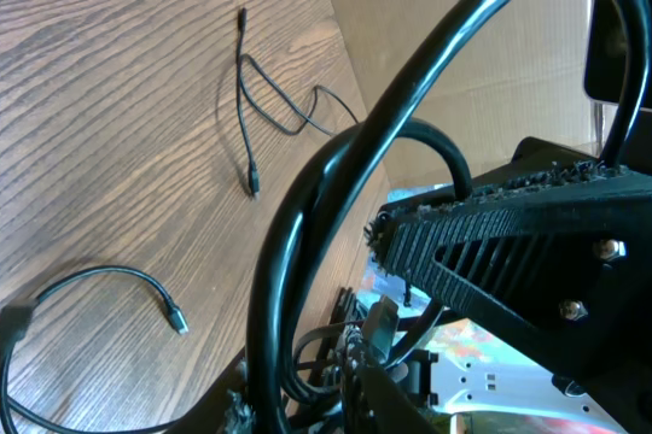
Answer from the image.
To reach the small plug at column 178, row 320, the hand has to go left.
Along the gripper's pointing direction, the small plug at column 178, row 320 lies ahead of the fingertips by 20.5cm.
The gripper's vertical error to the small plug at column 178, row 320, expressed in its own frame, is 16.6cm down.
